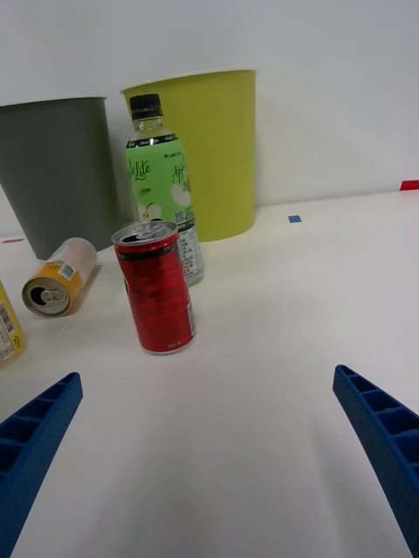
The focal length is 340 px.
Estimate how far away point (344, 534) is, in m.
0.161
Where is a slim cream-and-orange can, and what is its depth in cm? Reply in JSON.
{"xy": [60, 278], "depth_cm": 37.0}
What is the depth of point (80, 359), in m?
0.311
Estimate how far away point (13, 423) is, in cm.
11.4
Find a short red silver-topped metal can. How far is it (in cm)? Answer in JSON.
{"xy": [156, 288], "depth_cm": 26.6}
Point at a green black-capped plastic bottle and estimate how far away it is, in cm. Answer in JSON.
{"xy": [163, 188], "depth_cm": 34.9}
